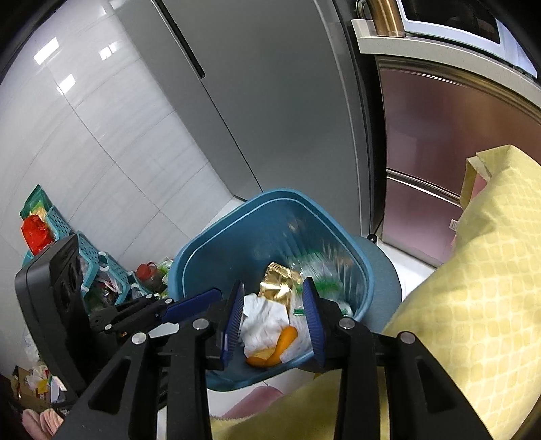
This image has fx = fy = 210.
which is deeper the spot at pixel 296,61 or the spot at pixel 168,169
spot at pixel 168,169
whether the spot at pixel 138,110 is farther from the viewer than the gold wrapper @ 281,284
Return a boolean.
true
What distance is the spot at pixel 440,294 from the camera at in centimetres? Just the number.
8.3
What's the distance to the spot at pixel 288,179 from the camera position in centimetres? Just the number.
75.6
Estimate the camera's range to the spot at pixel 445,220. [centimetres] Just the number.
45.7
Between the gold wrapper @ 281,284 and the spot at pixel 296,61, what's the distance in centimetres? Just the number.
44.3
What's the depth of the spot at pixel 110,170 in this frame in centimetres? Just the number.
79.1
